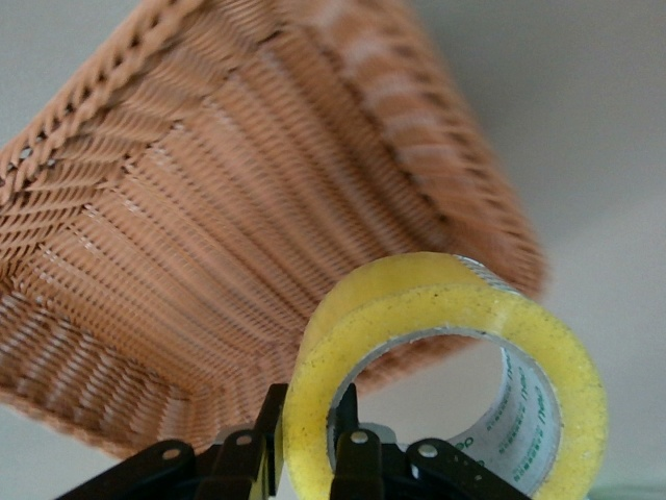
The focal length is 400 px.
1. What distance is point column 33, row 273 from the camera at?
0.279 metres, roughly.
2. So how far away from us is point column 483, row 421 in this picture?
The camera is 0.185 metres from point column 483, row 421.
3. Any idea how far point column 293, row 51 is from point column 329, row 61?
roughly 0.019 metres
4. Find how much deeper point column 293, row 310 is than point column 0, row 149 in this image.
0.075 metres more distance.
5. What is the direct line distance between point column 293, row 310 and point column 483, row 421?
Approximately 0.164 metres.
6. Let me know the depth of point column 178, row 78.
Its depth is about 0.188 metres.
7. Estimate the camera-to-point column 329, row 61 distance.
Close to 0.213 metres.
